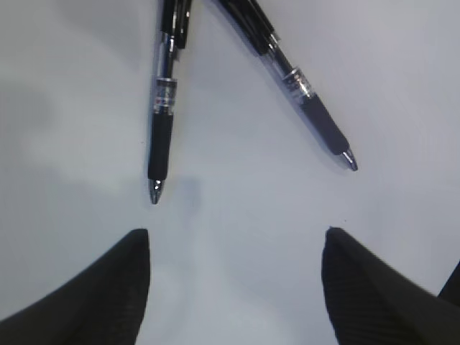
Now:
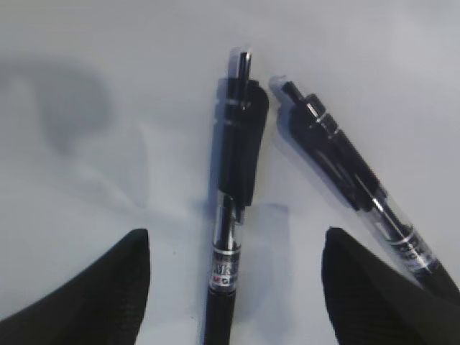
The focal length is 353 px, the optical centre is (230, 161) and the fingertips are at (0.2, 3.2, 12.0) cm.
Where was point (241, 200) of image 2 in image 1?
[178, 42]
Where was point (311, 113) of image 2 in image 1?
out of view
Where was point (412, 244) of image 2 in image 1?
[296, 75]
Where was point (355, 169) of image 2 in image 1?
[256, 18]
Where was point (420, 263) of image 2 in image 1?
[303, 91]
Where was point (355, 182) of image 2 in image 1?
[257, 30]
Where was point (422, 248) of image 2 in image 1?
[304, 81]
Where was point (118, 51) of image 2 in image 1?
out of view
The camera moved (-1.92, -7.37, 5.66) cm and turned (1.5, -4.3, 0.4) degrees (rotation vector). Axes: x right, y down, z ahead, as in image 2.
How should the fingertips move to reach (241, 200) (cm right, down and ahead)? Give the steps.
In image 1: (178, 42)
Lens distortion: small
Corrected for the turn = (178, 42) rotated by (-1.5, 4.3, -0.4) degrees = (204, 53)
Disparity in y = 53 - 200 = -147 px
Pixels from centre = 53 - 161 = -108 px
Depth = (focal length * move down - pixels from centre * move ahead) / disparity = (353 * (-7.37) - (-108) * 5.66) / (-147) = (-2601.61 - (-611.28)) / (-147) = -1990.33 / (-147) = 13.5 cm
Right of the camera = (x - centre x) * depth / focal length = (241 - 230) * 13.5 / 353 = 0.4 cm
Down from the camera = (y - centre y) * depth / focal length = (200 - 161) * 13.5 / 353 = 1.5 cm
Offset = (right, down, depth) - fingertips = (0.4, 1.5, 13.5) - (0.2, 3.2, 12.0) = (0.2, -1.7, 1.5) cm
Is that point where the fingertips would close? no
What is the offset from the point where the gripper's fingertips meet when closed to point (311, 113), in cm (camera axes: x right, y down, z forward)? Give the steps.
In image 1: out of view, so can't triangulate
Estimated depth ~ 12.7 cm
Right of the camera = (x - centre x) * depth / focal length = (311 - 230) * 12.7 / 353 = 2.9 cm
Down from the camera = (y - centre y) * depth / focal length = (113 - 161) * 12.7 / 353 = -1.7 cm
Offset = (right, down, depth) - fingertips = (2.9, -1.7, 12.7) - (0.2, 3.2, 12.0) = (2.7, -4.9, 0.7) cm
Is that point where the fingertips would close? no
